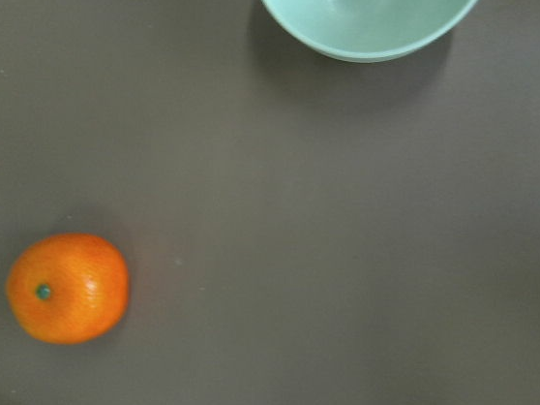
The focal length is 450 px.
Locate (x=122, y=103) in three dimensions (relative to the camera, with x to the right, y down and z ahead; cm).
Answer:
(-10.9, -7.3, 33.1)

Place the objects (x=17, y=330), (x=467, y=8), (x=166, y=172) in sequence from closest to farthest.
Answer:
(x=467, y=8), (x=166, y=172), (x=17, y=330)

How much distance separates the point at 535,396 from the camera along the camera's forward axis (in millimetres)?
277

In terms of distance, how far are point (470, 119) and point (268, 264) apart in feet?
0.538

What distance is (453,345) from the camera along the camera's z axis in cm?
28.7

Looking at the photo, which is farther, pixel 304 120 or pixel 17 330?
pixel 17 330

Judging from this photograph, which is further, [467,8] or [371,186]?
[371,186]

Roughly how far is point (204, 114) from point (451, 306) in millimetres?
211

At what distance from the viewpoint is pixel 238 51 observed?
1.024 feet

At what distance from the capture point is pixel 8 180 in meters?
0.351

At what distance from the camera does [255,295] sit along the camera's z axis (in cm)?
31.2

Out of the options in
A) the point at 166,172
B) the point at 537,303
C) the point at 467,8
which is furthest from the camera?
the point at 166,172

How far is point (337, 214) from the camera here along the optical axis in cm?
30.0

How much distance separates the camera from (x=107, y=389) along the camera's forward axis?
0.334 meters

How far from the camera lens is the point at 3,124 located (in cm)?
35.2

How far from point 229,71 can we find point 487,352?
9.96 inches

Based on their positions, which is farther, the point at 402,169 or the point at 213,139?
the point at 213,139

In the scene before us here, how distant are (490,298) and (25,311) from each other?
0.969 feet

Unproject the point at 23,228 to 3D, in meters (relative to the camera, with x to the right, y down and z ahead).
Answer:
(-0.189, 0.020, 0.348)

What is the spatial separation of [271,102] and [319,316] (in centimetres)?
15.0

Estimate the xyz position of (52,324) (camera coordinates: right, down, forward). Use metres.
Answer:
(-0.137, 0.076, 0.287)

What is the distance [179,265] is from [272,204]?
0.264 ft

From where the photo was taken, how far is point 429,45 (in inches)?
11.29
